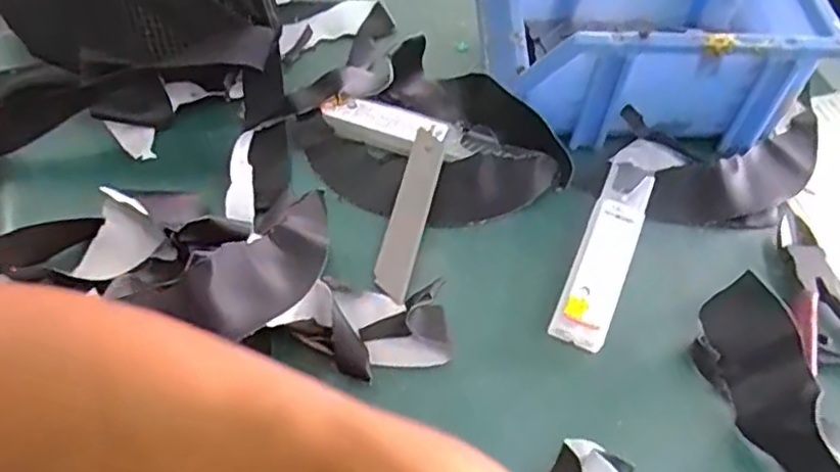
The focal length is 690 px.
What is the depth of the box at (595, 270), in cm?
34.9
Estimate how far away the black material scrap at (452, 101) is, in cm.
37.6
